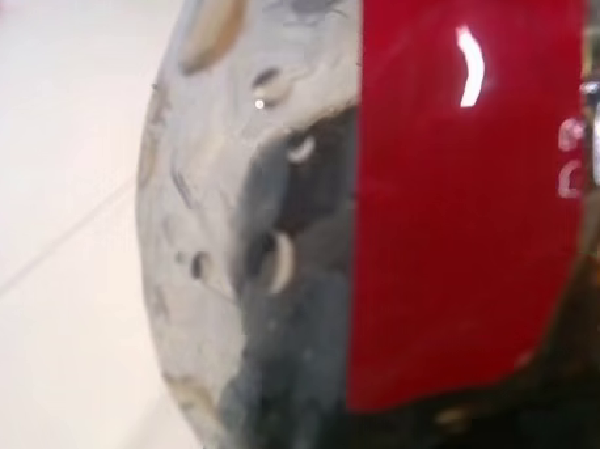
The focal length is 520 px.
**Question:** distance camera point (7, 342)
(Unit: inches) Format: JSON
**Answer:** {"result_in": 10.0}

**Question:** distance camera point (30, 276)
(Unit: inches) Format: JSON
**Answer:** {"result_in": 11.2}

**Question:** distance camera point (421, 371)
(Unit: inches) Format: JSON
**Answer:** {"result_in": 3.7}

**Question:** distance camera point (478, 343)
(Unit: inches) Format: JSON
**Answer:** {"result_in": 3.7}

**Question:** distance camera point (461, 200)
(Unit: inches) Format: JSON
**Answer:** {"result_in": 3.7}

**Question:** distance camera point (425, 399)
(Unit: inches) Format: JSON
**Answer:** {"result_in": 2.7}

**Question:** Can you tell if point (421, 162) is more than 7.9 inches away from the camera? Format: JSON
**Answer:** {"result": false}

